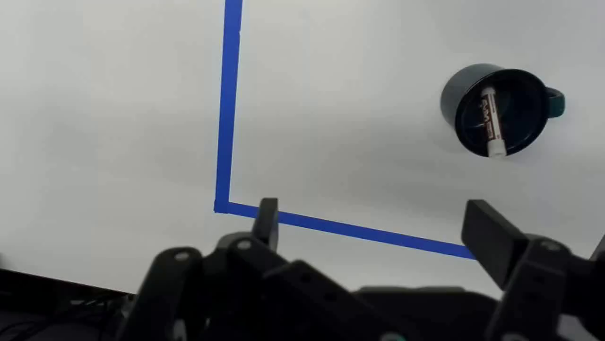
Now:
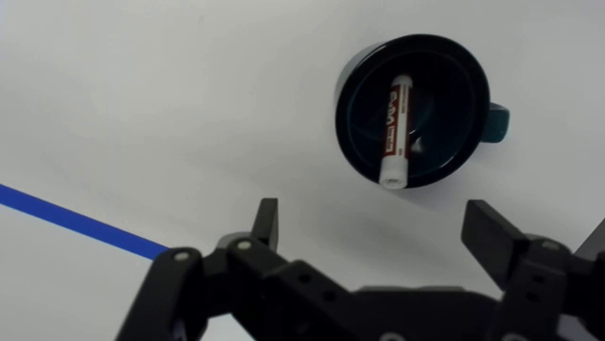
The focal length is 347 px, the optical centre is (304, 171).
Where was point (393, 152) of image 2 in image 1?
[494, 138]
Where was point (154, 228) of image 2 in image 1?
[336, 216]
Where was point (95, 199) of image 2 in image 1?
[299, 205]
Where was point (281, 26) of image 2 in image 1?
[401, 77]
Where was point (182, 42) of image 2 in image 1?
[342, 101]
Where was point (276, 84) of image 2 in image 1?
[403, 111]
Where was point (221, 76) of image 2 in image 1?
[368, 115]
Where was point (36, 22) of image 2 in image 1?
[258, 112]
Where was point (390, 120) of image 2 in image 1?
[486, 118]
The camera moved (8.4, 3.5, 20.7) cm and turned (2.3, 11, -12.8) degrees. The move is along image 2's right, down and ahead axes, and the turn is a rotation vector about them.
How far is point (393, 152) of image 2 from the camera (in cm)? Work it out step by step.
In image 1: (494, 138)
Lens distortion: small
Without the rotation = (494, 138) rotated by (-2.3, -11, 12.8) degrees = (416, 186)
Parallax in y = 186 - 152 = 34 px
Pixels from centre = 186 - 171 = 15 px
Depth = (focal length * move down - pixels from centre * move ahead) / parallax = (347 * 3.5 - 15 * 20.7) / 34 = (1214.5 - 310.5) / 34 = 904 / 34 = 26.6 cm
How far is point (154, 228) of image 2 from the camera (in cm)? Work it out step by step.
In image 1: (336, 216)
Lens distortion: small
Without the rotation = (336, 216) rotated by (-2.3, -11, 12.8) degrees = (257, 229)
Parallax in x = 257 - 154 = 103 px
Pixels from centre = 257 - 304 = -47 px
Depth = (focal length * move right - pixels from centre * move ahead) / parallax = (347 * 8.4 - (-47) * 20.7) / 103 = (2914.8 - (-972.9)) / 103 = 3887.7 / 103 = 37.7 cm
